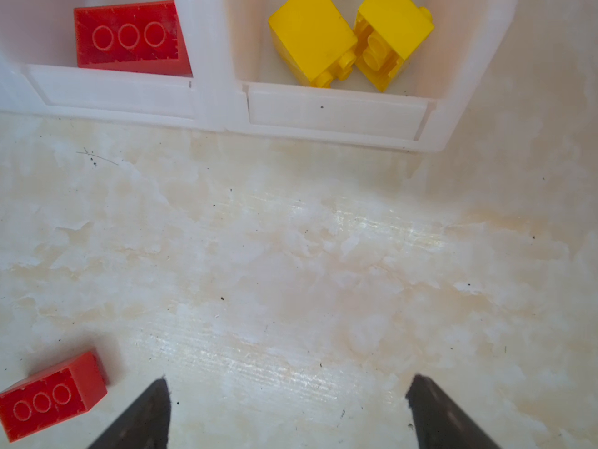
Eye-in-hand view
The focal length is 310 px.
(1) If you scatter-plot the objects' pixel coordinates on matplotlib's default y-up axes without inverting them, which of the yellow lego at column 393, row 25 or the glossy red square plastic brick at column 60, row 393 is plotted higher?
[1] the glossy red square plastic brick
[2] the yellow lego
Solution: 1
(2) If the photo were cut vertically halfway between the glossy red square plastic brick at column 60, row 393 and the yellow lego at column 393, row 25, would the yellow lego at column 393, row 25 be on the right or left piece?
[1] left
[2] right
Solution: 2
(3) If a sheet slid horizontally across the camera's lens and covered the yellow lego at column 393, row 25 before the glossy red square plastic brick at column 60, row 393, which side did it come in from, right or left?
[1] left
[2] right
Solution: 2
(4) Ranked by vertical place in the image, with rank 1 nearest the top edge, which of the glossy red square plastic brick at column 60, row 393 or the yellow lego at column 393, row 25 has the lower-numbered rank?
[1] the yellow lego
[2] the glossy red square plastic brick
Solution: 1
